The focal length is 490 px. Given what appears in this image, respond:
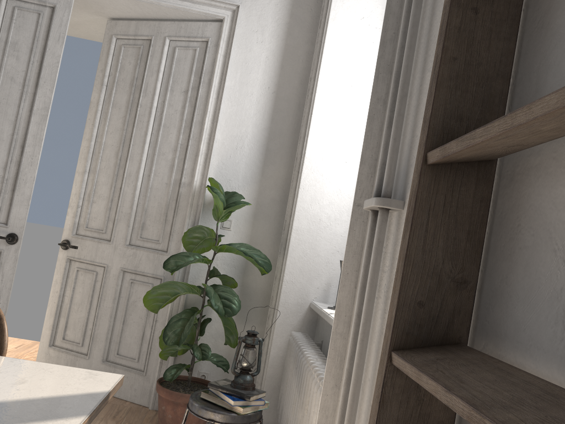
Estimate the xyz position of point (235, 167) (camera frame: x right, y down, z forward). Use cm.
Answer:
(-34, -35, 352)

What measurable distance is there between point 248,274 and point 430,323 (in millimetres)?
2907

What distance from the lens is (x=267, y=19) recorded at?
11.8ft

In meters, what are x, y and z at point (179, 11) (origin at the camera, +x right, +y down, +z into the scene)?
(-0.76, -1.50, 3.60)

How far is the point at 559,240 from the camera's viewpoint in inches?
19.7

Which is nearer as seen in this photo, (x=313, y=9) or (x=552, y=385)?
(x=552, y=385)

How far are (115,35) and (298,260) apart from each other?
2.34 m

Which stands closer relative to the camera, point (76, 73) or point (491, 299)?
point (491, 299)

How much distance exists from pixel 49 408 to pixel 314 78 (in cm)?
270

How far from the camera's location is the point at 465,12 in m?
0.64

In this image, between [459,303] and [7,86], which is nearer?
[459,303]

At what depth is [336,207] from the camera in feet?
10.5

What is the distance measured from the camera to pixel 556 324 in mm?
481

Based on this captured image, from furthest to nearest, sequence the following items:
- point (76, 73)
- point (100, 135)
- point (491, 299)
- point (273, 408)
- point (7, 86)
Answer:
point (76, 73), point (100, 135), point (7, 86), point (273, 408), point (491, 299)

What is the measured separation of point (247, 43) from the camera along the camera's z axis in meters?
3.58

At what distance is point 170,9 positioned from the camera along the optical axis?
3590 millimetres

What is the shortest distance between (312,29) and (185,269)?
1990 millimetres

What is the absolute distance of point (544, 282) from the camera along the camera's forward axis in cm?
51

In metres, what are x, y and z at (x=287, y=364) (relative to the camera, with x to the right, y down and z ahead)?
(0.03, 0.88, 2.91)

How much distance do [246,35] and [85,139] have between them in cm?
149

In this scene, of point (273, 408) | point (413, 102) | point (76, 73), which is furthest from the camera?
point (76, 73)

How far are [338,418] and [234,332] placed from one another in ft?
7.04

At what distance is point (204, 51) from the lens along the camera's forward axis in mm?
3626
